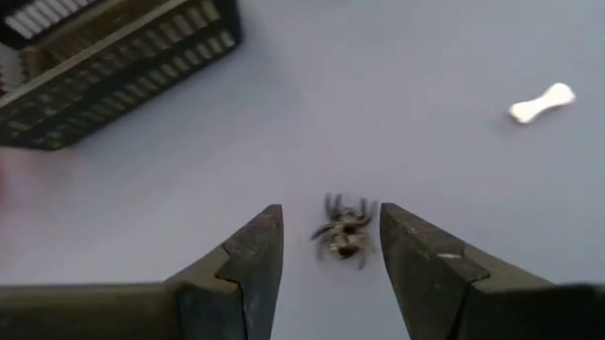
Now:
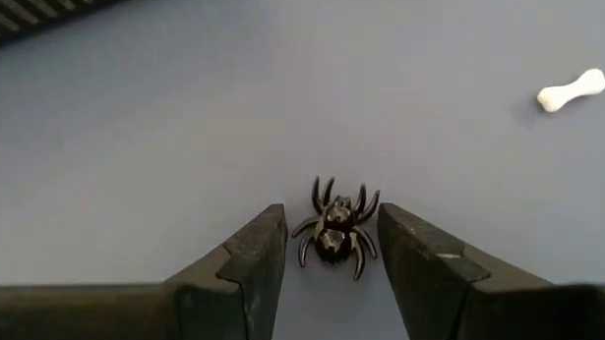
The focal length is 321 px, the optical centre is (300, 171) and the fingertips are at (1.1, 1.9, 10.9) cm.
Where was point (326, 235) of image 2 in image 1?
[336, 238]
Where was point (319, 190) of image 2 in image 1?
[330, 203]
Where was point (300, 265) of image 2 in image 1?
[317, 261]
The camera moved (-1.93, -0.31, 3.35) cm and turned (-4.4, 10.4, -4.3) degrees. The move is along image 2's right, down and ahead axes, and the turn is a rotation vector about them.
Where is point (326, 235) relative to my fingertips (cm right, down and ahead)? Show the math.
Match in image 1: (336, 238)
Lens distortion: small
Without the rotation = (336, 238) rotated by (4.4, -10.4, 4.3) degrees = (273, 213)
Parallax in x = 273 - 326 = -53 px
Pixels from centre = 273 - 300 = -27 px
Depth = (focal length · move right - pixels from centre · move ahead) / parallax = (321 · (-1.93) - (-27) · 3.35) / (-53) = (-619.53 - (-90.45)) / (-53) = -529.08 / (-53) = 10.0 cm
Right of the camera = (x - centre x) · depth / focal length = (326 - 300) · 10.0 / 321 = 0.8 cm
Down from the camera = (y - centre y) · depth / focal length = (235 - 171) · 10.0 / 321 = 2.0 cm
Offset = (right, down, depth) - fingertips = (0.8, 2.0, 10.0) - (1.1, 1.9, 10.9) = (-0.3, 0.1, -0.9) cm
Would closing now pinch that exact spot? yes
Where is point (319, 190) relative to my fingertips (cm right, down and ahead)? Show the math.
Match in image 1: (330, 203)
Lens distortion: small
Without the rotation = (330, 203) rotated by (4.4, -10.4, 4.3) degrees = (270, 178)
Parallax in x = 270 - 319 = -49 px
Pixels from centre = 270 - 300 = -30 px
Depth = (focal length · move right - pixels from centre · move ahead) / parallax = (321 · (-1.93) - (-30) · 3.35) / (-49) = (-619.53 - (-100.5)) / (-49) = -519.03 / (-49) = 10.6 cm
Right of the camera = (x - centre x) · depth / focal length = (319 - 300) · 10.6 / 321 = 0.6 cm
Down from the camera = (y - centre y) · depth / focal length = (190 - 171) · 10.6 / 321 = 0.6 cm
Offset = (right, down, depth) - fingertips = (0.6, 0.6, 10.6) - (1.1, 1.9, 10.9) = (-0.5, -1.3, -0.3) cm
Would closing now pinch that exact spot? maybe
